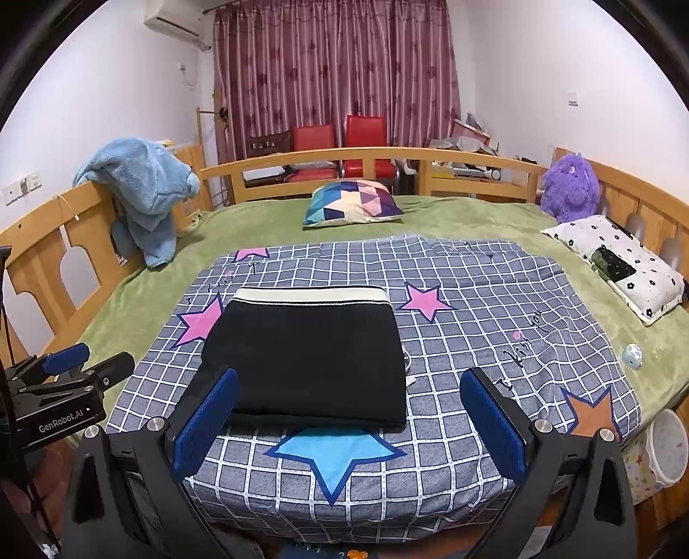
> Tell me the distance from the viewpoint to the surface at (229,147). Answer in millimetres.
~2144 mm
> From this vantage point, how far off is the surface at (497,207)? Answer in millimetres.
~1089 mm
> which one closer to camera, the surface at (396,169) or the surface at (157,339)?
The surface at (157,339)
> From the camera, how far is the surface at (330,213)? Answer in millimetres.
~902 mm
